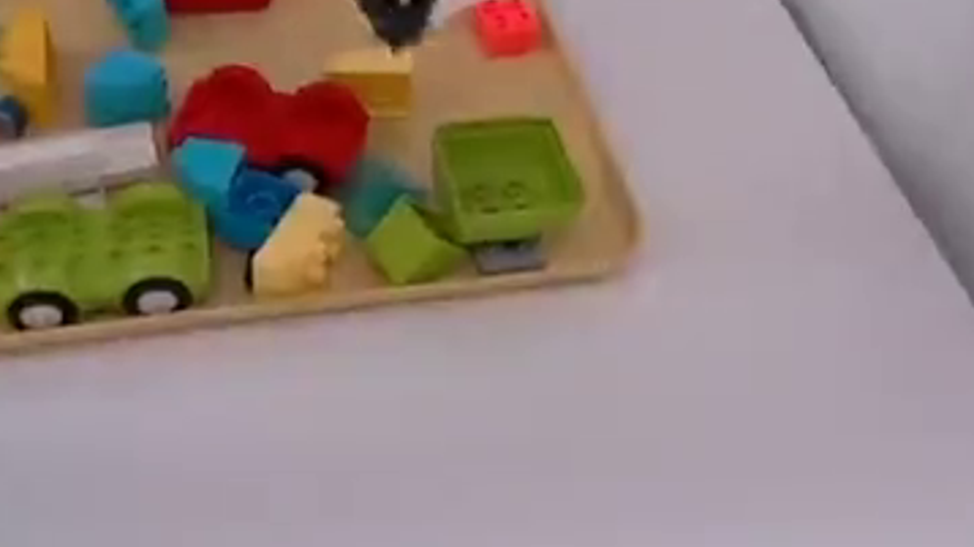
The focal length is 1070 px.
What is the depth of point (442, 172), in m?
0.52
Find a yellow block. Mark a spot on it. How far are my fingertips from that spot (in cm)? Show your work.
Where the fingertips would meet: pixel (497, 537), depth ≈ 9.5 cm
Yellow block: pixel (295, 251), depth ≈ 48.6 cm
Ahead = object depth − fingertip depth = 48.6 − 9.5 = 39.1 cm
Right of the fingertips ≈ -8.9 cm
Down from the fingertips ≈ 1.3 cm
Total distance = √(ahead² + right² + down²) = √(39.1² + (-8.9)² + 1.3²) = 40.1 cm
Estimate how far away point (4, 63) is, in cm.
54.3
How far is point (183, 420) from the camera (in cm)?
45.0
